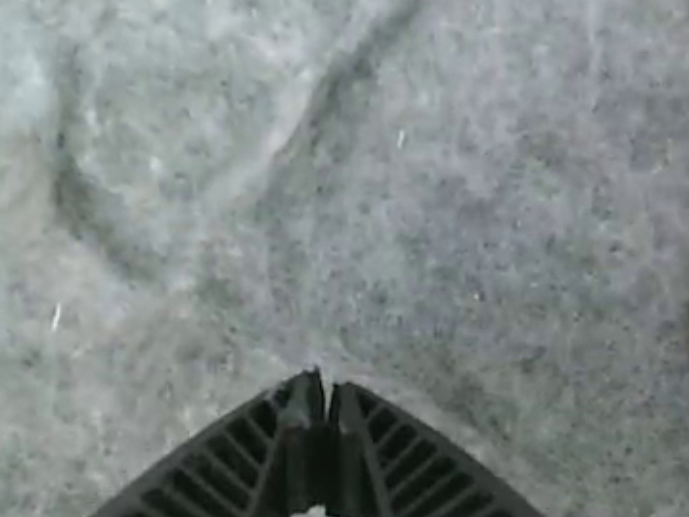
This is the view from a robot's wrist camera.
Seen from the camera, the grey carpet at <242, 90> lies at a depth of 146 millimetres.
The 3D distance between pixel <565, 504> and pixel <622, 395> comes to 19 millimetres.
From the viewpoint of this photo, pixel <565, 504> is 137 millimetres away.
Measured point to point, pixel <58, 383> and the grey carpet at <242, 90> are 57 millimetres apart.
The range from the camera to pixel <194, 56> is 147 millimetres.
